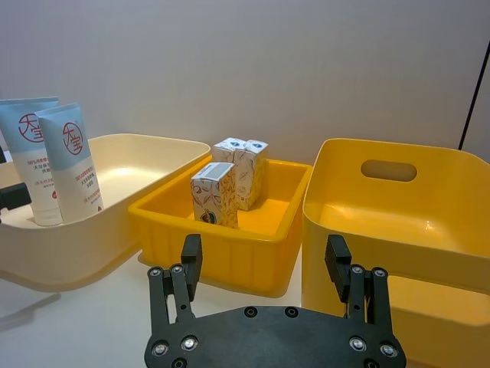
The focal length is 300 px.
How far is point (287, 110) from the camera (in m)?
0.496
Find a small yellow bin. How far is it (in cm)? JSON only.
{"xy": [249, 258], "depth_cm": 30.2}
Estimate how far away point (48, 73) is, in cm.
65.2
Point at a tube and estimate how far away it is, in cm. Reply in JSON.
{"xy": [19, 126], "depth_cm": 38.0}
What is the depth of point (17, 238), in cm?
28.6
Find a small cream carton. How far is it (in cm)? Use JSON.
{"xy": [213, 184], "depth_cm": 33.2}
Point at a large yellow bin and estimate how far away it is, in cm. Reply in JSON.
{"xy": [407, 205], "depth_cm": 46.9}
